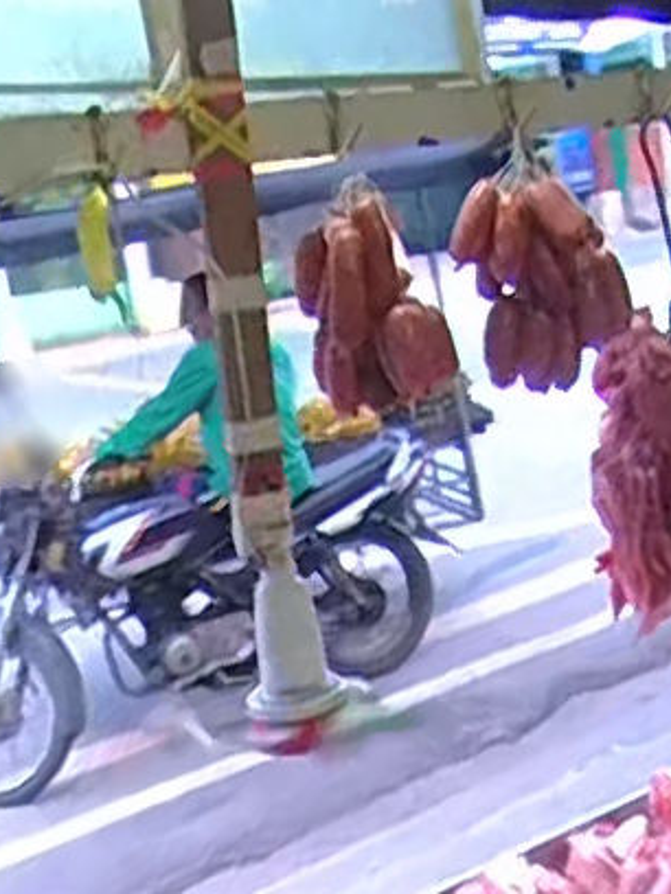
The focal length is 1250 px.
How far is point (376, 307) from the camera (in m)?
0.963
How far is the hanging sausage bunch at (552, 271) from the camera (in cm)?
109.9
